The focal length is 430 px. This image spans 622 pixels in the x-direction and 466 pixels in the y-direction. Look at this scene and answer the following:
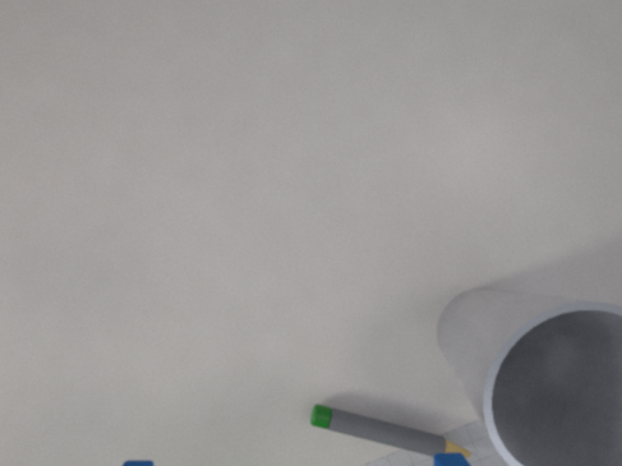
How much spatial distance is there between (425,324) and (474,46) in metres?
0.15

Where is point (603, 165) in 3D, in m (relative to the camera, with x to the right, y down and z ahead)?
(0.153, -0.035, 0.236)

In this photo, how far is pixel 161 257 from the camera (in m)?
0.23

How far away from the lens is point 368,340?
0.24 m

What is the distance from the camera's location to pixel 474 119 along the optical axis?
23.3cm

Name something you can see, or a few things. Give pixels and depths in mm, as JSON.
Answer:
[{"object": "cup", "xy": [562, 383], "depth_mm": 202}, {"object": "marker", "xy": [383, 432], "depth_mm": 228}]

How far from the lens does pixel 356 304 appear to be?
236 millimetres

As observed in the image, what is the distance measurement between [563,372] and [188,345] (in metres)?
0.19

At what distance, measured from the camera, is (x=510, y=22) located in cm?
23.1

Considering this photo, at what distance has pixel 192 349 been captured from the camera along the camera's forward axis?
234 mm

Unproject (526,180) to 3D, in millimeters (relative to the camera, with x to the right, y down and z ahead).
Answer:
(113, -27, 235)

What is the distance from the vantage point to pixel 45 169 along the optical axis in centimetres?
22.6

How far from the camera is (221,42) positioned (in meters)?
0.23
